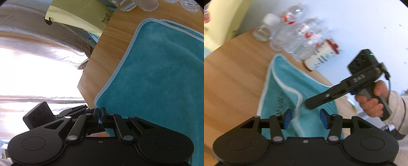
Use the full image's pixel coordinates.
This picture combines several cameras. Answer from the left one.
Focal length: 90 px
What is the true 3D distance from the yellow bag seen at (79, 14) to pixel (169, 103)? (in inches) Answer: Close to 14.1 in.
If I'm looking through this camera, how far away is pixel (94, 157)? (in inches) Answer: Roughly 1.6 in.
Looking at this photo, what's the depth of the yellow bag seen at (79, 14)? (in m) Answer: Estimated at 0.242 m.
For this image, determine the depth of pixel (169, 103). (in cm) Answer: It's 14.3 cm away.
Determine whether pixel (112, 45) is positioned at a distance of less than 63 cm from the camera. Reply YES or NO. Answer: YES
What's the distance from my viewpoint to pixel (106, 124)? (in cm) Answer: Close to 9.4 cm.
